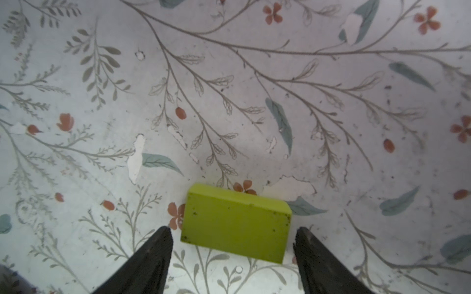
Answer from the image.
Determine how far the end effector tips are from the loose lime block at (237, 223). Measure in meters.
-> 0.009 m.
